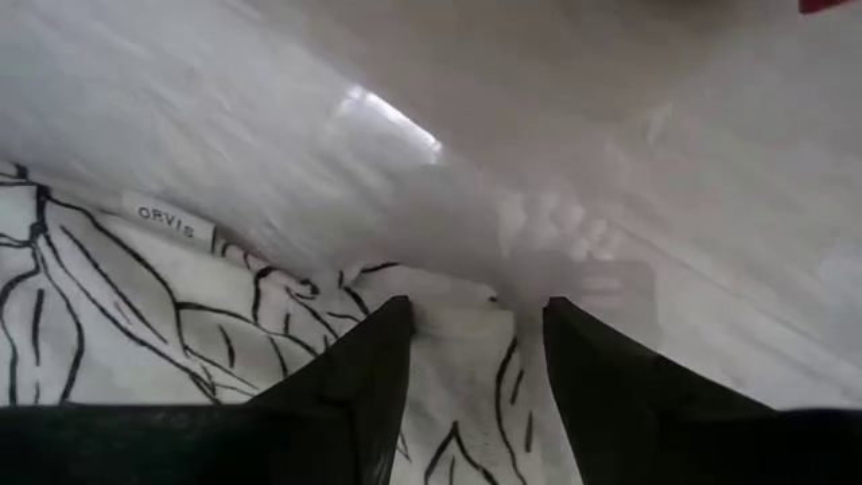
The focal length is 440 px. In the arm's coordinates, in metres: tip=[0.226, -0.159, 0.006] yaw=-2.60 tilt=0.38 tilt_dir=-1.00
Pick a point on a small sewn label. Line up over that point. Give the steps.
Small sewn label: at (177, 222)
Where the gripper would land: (474, 317)
Gap right in the image ≈ -0.079 m
Gap up in the image ≈ 0.024 m
Image right, in the arm's axes = (cos(yaw), sin(yaw)) = (cos(-2.60), sin(-2.60)) = (-0.857, -0.516)
Image up, in the arm's axes = (-sin(yaw), cos(yaw)) = (0.516, -0.857)
Move = gap right * image right + gap up * image up = -0.079 * (-0.857, -0.516) + 0.024 * (0.516, -0.857) = (0.080, 0.020) m
New position = tip + move = (0.226, -0.159) + (0.080, 0.020) = (0.306, -0.139) m
Length of the move = sqrt(0.080^2 + 0.020^2) = 0.082 m
Lined up to begin with (within 0.02 m)? 0.082 >= 0.02, so no
